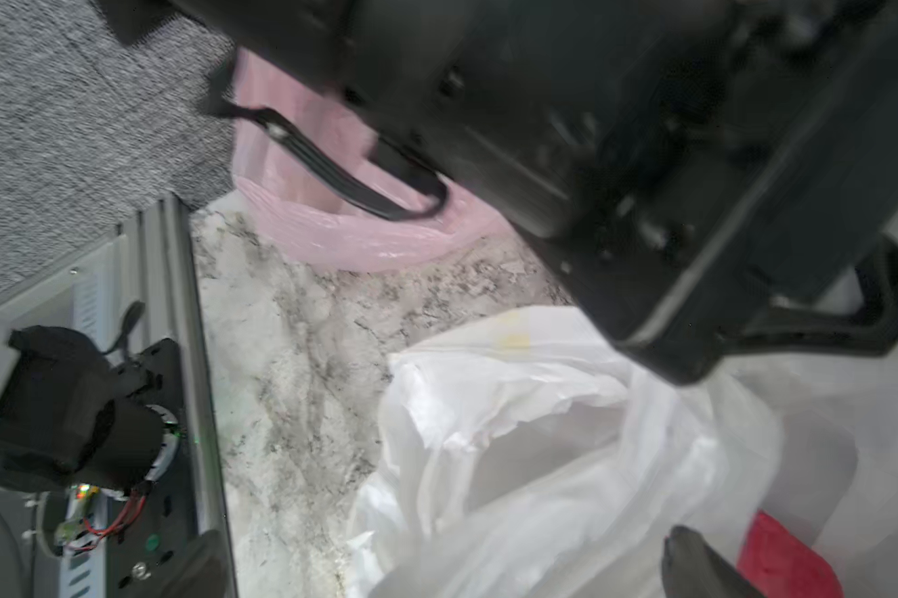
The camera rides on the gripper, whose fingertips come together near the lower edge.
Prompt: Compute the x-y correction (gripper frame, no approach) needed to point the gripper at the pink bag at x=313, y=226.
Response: 12.2 cm left, 3.7 cm down

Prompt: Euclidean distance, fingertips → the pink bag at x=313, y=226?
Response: 34.6 cm

